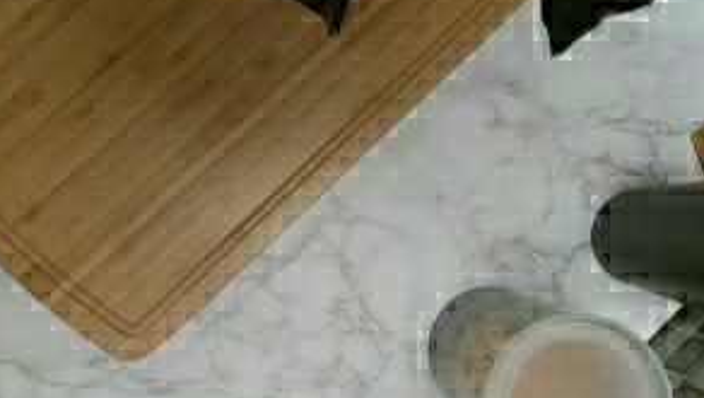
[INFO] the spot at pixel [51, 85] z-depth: 19.7 inches.
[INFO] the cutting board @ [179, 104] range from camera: 20.1 inches.
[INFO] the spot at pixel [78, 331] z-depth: 20.4 inches.
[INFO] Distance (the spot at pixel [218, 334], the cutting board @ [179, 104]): 6.5 inches.
